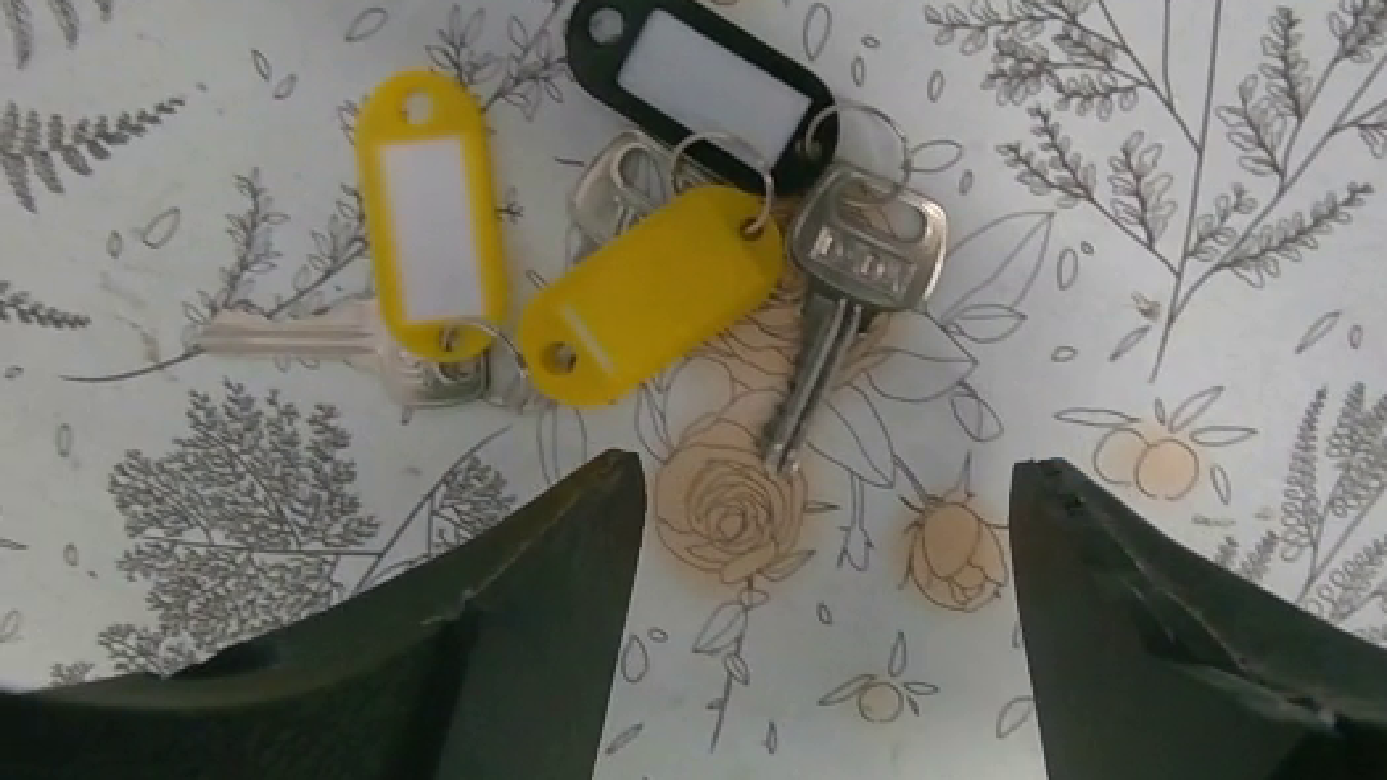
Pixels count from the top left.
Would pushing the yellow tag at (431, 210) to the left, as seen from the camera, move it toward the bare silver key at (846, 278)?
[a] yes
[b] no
[b]
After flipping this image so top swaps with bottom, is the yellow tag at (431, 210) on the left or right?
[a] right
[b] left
[b]
